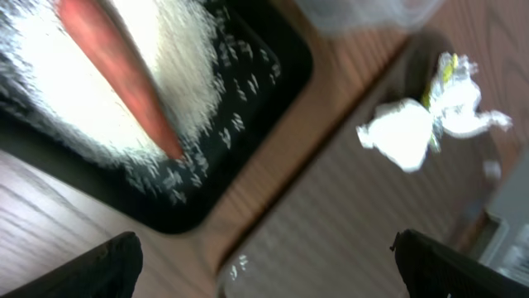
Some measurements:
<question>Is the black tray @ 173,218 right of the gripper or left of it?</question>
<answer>The black tray @ 173,218 is positioned to the gripper's left.</answer>
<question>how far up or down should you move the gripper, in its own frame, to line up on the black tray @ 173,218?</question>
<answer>The gripper's vertical error to the black tray @ 173,218, expressed in its own frame, is 84mm down.</answer>
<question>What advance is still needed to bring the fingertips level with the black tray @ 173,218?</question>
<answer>The black tray @ 173,218 lies ahead of the gripper tips, along the gripper axis, by 111mm.</answer>
